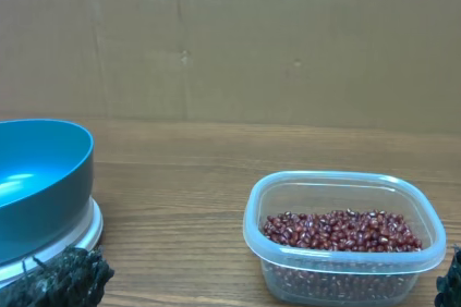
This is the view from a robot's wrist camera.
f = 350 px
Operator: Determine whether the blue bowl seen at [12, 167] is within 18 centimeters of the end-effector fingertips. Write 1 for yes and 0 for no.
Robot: 0
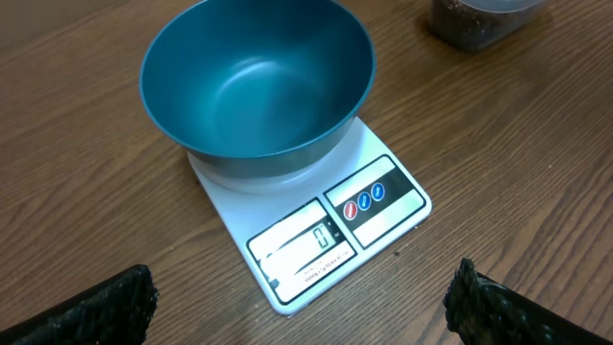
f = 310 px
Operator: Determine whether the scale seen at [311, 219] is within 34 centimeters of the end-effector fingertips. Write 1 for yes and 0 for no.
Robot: 1
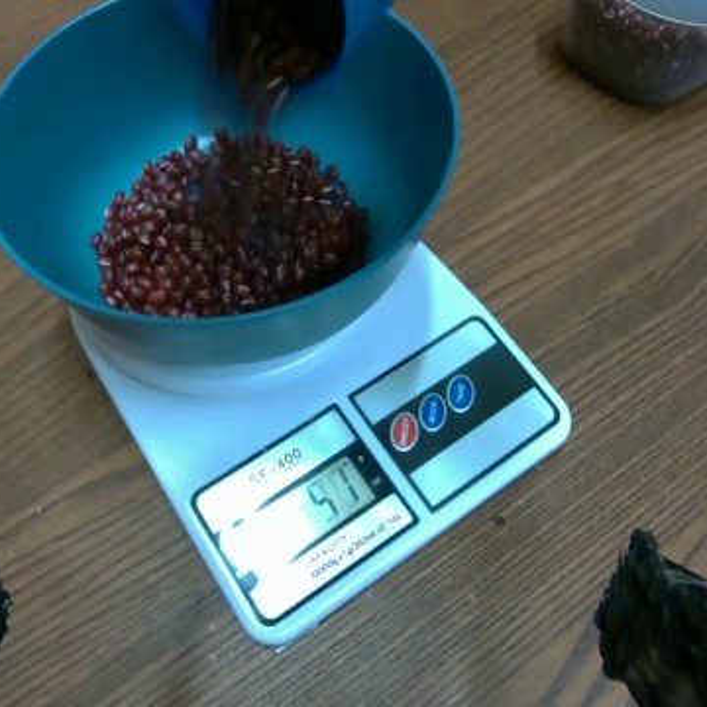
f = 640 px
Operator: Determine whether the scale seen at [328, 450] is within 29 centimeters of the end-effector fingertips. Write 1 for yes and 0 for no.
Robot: 1
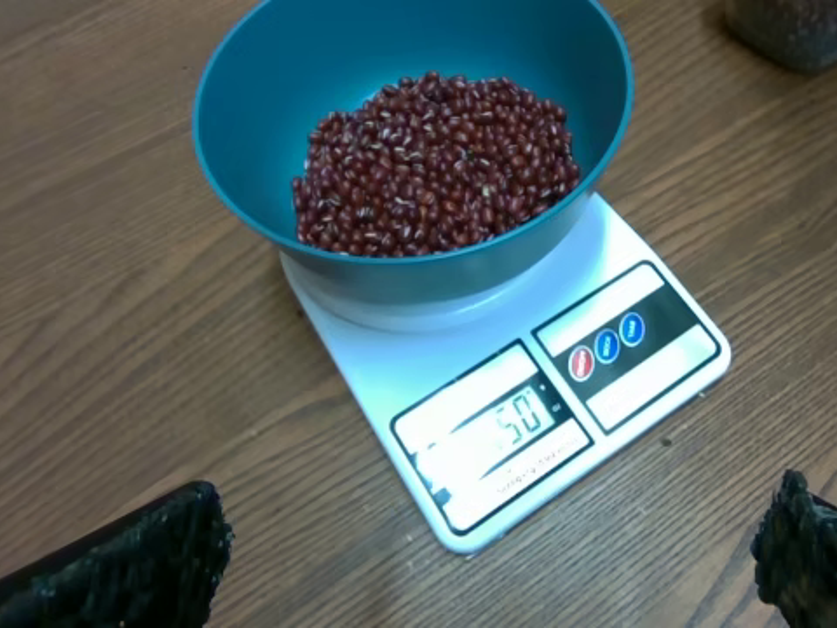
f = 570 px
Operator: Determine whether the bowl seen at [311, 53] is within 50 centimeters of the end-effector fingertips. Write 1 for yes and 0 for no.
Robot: 1
